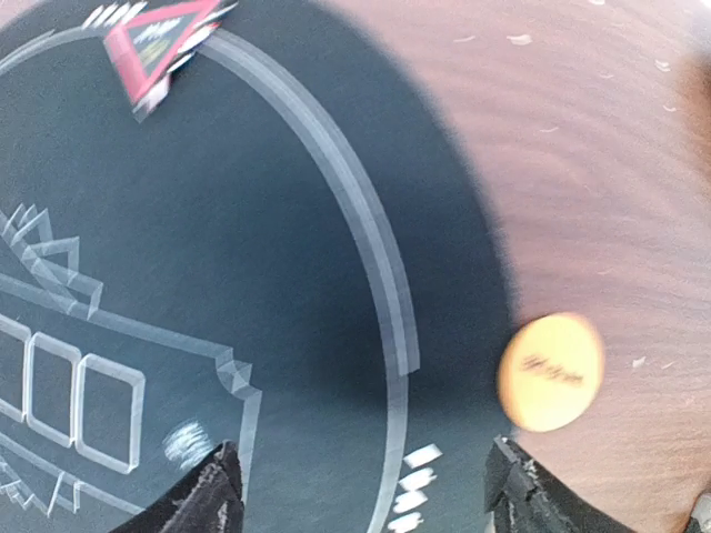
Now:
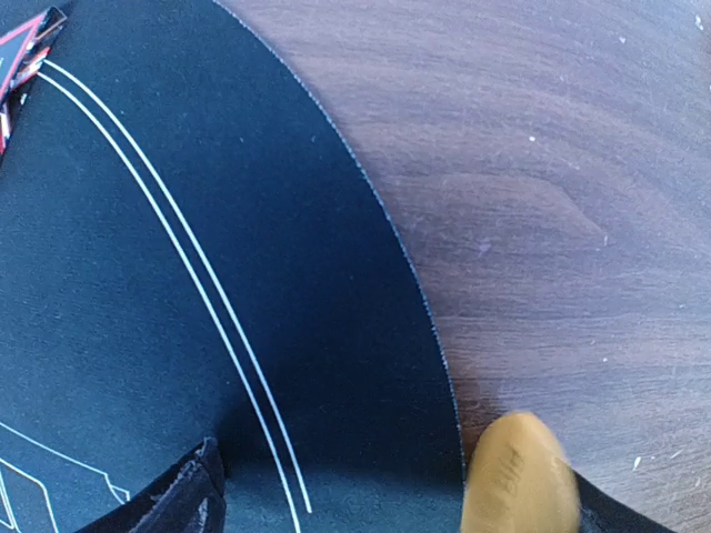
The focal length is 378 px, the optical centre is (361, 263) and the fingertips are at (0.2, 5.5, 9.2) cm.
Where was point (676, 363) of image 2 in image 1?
[654, 288]
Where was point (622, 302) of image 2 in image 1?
[611, 236]
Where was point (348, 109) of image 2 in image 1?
[446, 101]
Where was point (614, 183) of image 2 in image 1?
[602, 161]
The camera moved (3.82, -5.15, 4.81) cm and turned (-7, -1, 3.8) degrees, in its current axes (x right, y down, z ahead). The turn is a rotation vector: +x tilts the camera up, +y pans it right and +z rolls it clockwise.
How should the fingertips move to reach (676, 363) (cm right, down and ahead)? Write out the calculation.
In image 1: (654, 288)
Lens distortion: too large to triangulate
Depth: about 9.9 cm
Right of the camera: about 11.2 cm
Down from the camera: about 3.6 cm
From the fingertips = (right, down, depth) - fingertips = (11.2, 3.6, 9.9) - (0.2, 5.5, 9.2) = (11.0, -1.9, 0.7) cm
Between the fingers? no
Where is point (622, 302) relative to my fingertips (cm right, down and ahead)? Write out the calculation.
In image 1: (611, 236)
Lens distortion: too large to triangulate
Depth: about 9.8 cm
Right of the camera: about 8.2 cm
Down from the camera: about 1.2 cm
From the fingertips = (right, down, depth) - fingertips = (8.2, 1.2, 9.8) - (0.2, 5.5, 9.2) = (8.0, -4.3, 0.6) cm
Between the fingers? no
